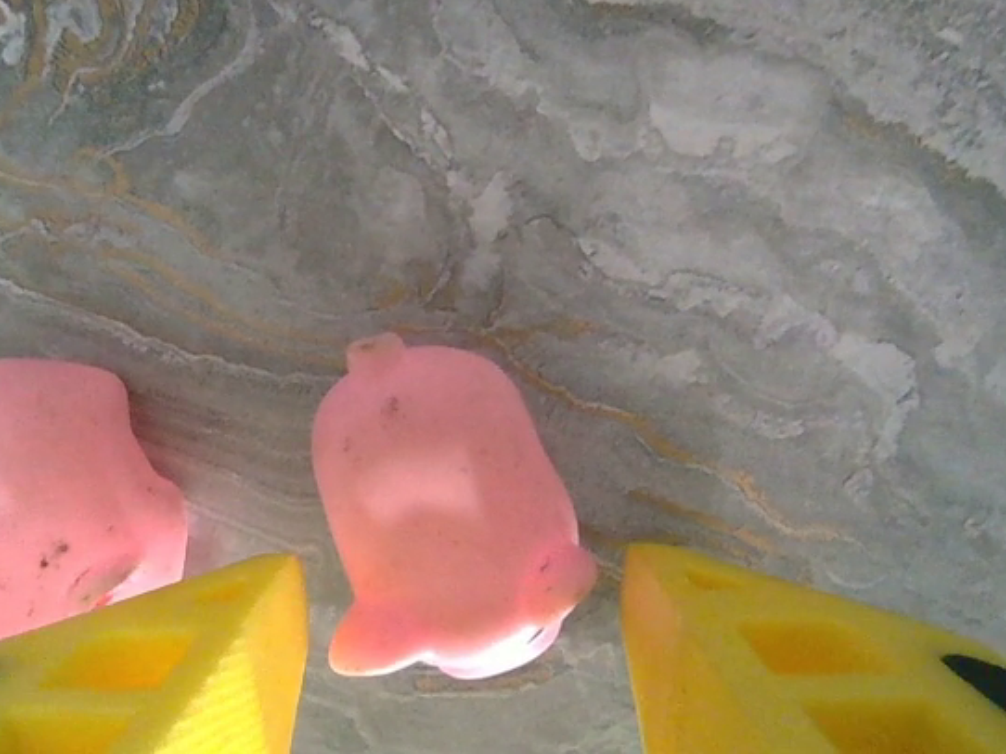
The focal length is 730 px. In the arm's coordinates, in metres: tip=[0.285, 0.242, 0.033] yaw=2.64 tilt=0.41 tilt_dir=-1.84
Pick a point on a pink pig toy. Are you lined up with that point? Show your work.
Pink pig toy: at (39, 517)
Spot straight below the gripper: (465, 583)
Gap right in the picture ≈ -0.052 m
Gap up in the picture ≈ 0.010 m
Picture right, in the arm's axes = (cos(yaw), sin(yaw)) = (cos(2.64), sin(2.64)) = (-0.877, 0.481)
Picture up, in the arm's axes = (-sin(yaw), cos(yaw)) = (-0.481, -0.877)
Move = gap right * picture right + gap up * picture up = -0.052 * (-0.877, 0.481) + 0.010 * (-0.481, -0.877) = (0.041, -0.034) m
Target = tip + move = (0.285, 0.242) + (0.041, -0.034) = (0.326, 0.208) m
Length of the move = sqrt(0.041^2 + (-0.034)^2) = 0.053 m
Lined up (within 0.02 m)? 0.053 >= 0.02, so no
